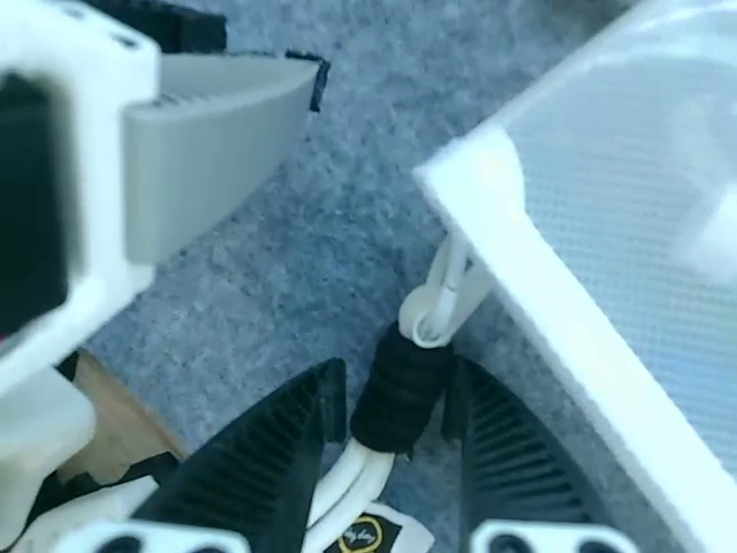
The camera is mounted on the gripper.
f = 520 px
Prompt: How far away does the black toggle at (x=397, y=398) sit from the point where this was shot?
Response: 118 mm

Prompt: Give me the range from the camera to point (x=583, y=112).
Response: 123 mm

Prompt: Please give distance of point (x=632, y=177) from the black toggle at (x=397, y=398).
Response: 74 mm

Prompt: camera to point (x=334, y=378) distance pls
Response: 119 mm

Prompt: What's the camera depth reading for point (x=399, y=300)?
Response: 133 mm

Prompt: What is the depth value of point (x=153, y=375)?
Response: 146 mm

